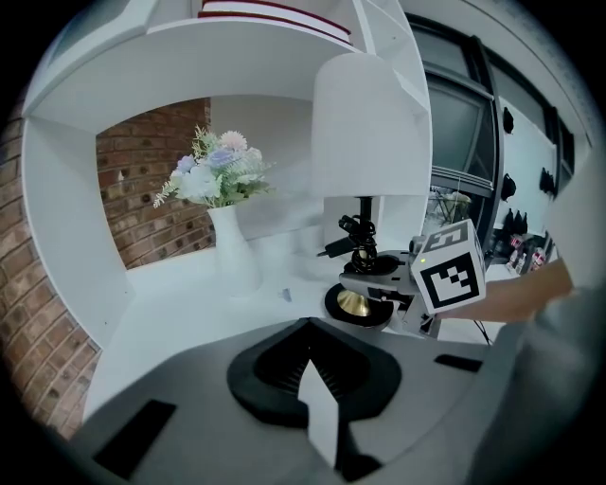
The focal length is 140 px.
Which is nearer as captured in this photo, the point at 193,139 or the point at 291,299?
the point at 291,299

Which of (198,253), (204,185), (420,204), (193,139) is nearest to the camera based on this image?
(204,185)

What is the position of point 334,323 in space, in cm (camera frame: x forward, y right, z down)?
(9.4, 2.2, 5.8)

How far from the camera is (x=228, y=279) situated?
0.921 feet

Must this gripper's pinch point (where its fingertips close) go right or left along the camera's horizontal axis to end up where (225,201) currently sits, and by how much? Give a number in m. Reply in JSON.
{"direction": "left", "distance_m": 0.147}

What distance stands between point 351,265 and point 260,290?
8.65 inches

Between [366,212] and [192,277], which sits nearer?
[366,212]

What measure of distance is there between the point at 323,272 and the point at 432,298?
28.5 centimetres

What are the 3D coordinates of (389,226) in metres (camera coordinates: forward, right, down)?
(0.536, 0.349, -0.070)

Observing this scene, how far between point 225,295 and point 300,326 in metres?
0.294

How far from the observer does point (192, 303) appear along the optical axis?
0.909 feet

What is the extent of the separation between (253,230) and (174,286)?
0.508 m

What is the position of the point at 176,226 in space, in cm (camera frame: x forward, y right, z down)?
(53.2, -59.6, -7.9)

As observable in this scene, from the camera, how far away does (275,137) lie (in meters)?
0.605

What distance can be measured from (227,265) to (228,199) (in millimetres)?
132

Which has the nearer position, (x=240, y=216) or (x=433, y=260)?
(x=433, y=260)

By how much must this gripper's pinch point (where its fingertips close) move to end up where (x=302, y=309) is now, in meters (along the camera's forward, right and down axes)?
(0.163, -0.012, 0.079)

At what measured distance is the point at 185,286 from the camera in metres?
0.329

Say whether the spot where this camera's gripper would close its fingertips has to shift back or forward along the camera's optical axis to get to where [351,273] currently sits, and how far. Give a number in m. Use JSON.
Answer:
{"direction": "forward", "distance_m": 0.105}

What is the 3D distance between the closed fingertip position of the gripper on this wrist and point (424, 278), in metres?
0.109

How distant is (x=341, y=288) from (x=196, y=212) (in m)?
0.778

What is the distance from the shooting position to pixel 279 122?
0.575 meters

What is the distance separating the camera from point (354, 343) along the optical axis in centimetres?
6.4

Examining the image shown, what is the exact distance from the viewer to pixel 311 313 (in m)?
0.262

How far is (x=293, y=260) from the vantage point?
0.449 m

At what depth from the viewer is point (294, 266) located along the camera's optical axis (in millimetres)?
413

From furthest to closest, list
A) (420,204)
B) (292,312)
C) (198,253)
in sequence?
(420,204), (198,253), (292,312)
